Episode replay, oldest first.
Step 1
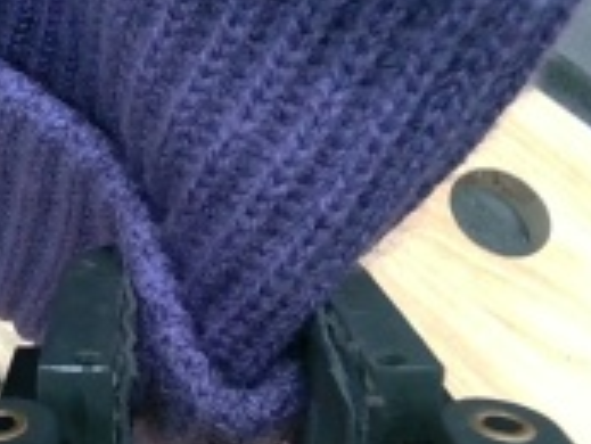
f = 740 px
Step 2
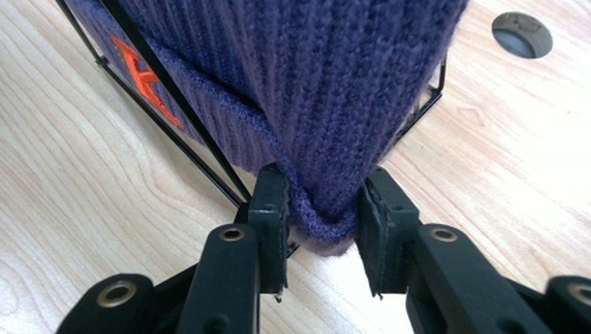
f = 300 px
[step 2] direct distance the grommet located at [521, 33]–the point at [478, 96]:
81 millimeters
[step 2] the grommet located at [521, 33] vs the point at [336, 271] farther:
The grommet located at [521, 33]
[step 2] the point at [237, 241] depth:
63 millimeters
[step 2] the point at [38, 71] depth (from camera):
210 millimeters
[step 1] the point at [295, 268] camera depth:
76 millimeters
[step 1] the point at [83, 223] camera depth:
90 millimeters
